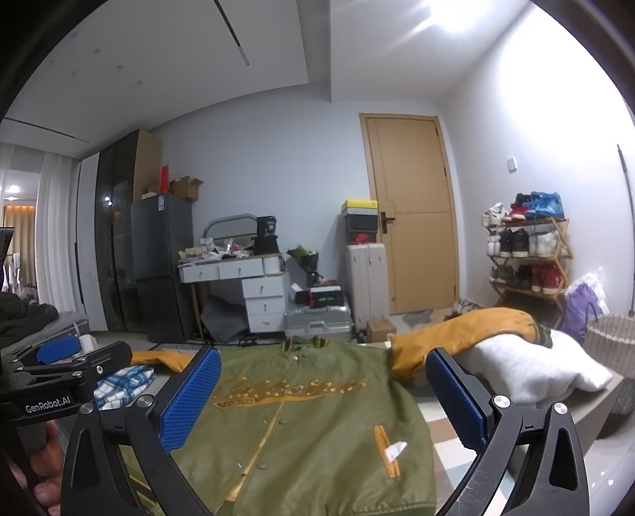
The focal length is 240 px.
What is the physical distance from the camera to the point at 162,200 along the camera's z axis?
1890 millimetres

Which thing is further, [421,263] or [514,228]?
[421,263]

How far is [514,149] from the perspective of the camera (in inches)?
43.93

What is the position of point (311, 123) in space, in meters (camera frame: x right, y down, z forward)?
(-0.128, -1.540, 2.139)

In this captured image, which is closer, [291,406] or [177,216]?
[291,406]

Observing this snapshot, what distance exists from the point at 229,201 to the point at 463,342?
243.3 centimetres

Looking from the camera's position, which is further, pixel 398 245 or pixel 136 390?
pixel 398 245

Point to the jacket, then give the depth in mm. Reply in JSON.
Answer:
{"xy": [302, 421], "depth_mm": 406}

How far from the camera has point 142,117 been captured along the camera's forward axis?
1.860 m

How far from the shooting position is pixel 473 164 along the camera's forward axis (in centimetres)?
172.7

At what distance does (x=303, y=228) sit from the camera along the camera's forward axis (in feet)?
7.456

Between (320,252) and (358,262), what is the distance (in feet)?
1.966

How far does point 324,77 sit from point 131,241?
8.914 ft

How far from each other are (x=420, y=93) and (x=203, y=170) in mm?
2476

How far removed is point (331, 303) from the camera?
167.0 centimetres

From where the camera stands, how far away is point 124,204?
201.2cm

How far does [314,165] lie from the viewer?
2193 millimetres

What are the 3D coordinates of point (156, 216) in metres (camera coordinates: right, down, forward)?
(-1.632, -0.558, 1.907)
